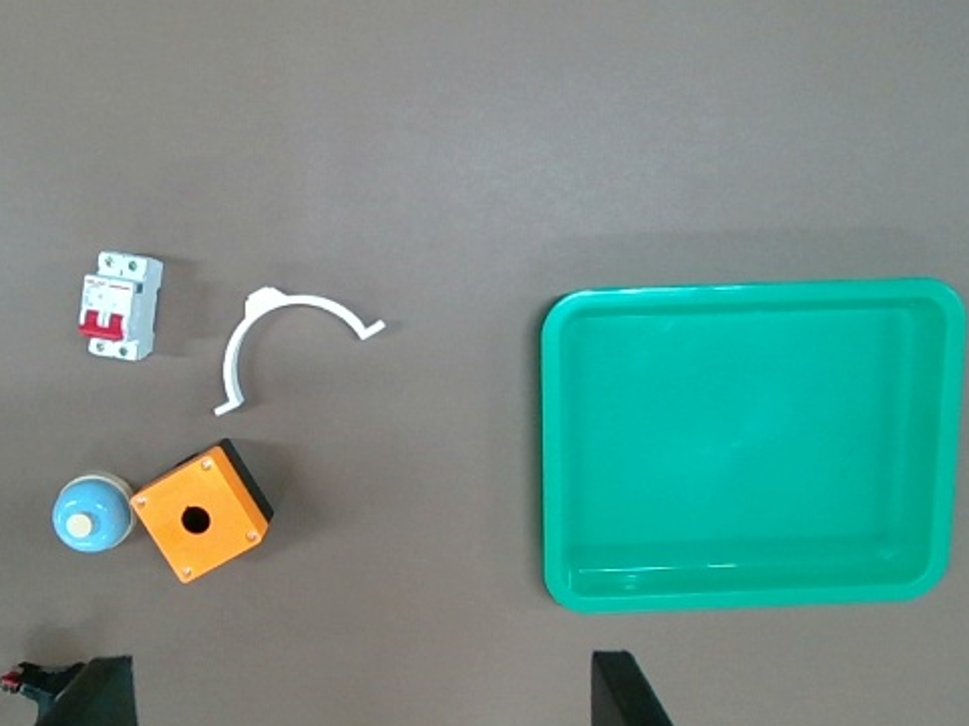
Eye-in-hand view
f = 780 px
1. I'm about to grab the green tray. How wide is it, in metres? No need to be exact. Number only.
0.33
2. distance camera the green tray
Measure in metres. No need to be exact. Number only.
0.64
